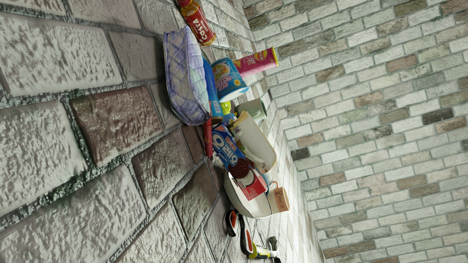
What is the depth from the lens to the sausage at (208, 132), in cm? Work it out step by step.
Edge pixels: (208, 100), (211, 157)
Physical size across the view ≈ 13.5 cm
Apparent size = √((211 - 208)² + (157 - 100)²) = 57 px
Focal length ≈ 340 px
Depth = focal length · physical size / apparent size = 340 · 13.5 / 57 = 80.5 cm
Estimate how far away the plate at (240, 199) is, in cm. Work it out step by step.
Edge pixels: (223, 184), (272, 213)
Physical size across the view ≈ 16.2 cm
Apparent size = √((272 - 223)² + (213 - 184)²) = 57 px
Depth = focal length · physical size / apparent size = 340 · 16.2 / 57 = 96.6 cm
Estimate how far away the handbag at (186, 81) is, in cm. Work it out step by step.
Edge pixels: (179, 28), (193, 126)
Physical size across the view ≈ 21.6 cm
Apparent size = √((193 - 179)² + (126 - 28)²) = 99 px
Depth = focal length · physical size / apparent size = 340 · 21.6 / 99 = 74.2 cm
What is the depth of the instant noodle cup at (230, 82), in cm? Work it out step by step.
Edge pixels: (219, 59), (236, 97)
Physical size across the view ≈ 12.4 cm
Apparent size = √((236 - 219)² + (97 - 59)²) = 42 px
Depth = focal length · physical size / apparent size = 340 · 12.4 / 42 = 100.4 cm
